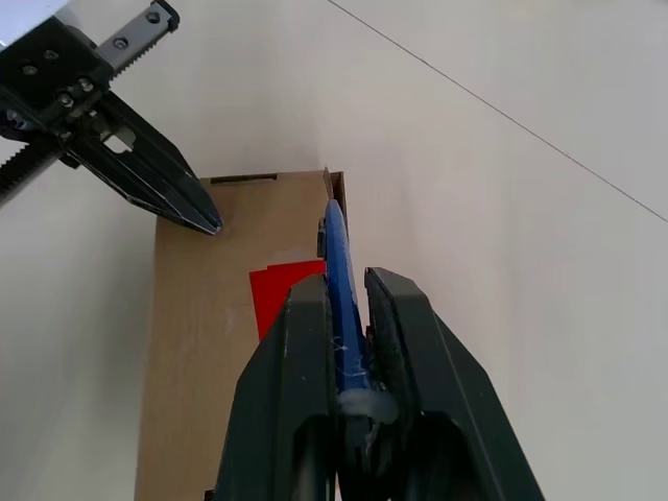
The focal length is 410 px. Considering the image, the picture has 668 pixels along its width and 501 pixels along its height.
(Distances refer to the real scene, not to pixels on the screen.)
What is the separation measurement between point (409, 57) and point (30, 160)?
10.75 inches

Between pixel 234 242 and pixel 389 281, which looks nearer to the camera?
pixel 389 281

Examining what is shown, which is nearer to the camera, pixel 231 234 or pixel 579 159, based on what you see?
pixel 231 234

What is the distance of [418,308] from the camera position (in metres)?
0.07

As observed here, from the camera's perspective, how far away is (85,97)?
15.9 cm

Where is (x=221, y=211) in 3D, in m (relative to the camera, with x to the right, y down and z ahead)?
(-0.052, -0.018, 0.198)

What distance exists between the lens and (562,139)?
297 mm

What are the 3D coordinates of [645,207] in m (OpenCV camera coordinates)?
(0.214, -0.028, 0.278)

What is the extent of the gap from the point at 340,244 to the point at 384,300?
29 mm

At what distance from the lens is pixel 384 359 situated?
7.1cm

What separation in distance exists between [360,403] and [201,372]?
0.423ft

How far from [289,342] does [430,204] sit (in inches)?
8.89

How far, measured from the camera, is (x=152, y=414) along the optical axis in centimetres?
16.7

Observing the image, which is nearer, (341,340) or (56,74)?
(341,340)

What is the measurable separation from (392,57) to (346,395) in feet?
1.05

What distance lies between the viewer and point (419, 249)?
0.26 metres

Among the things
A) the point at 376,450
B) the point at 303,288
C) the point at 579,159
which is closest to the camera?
the point at 376,450

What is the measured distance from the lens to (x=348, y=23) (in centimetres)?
34.2

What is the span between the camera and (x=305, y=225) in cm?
19.7

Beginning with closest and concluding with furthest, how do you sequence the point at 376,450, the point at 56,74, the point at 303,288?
the point at 376,450
the point at 303,288
the point at 56,74

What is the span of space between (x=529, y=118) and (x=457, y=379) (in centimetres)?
29.8

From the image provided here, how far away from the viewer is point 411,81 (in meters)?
0.32

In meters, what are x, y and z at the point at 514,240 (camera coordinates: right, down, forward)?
(0.118, -0.005, 0.265)
